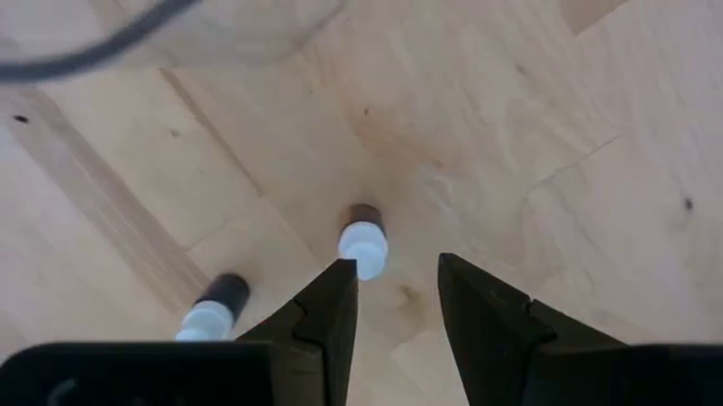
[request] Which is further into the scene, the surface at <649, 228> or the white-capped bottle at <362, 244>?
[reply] The surface at <649, 228>
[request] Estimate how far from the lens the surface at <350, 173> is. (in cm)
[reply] 15.8 centimetres
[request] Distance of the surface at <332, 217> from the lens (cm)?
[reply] 16.3 centimetres
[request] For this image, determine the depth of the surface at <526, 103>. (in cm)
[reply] 15.1 centimetres
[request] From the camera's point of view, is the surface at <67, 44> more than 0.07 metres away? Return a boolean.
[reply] True
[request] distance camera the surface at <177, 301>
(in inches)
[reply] 6.8 inches
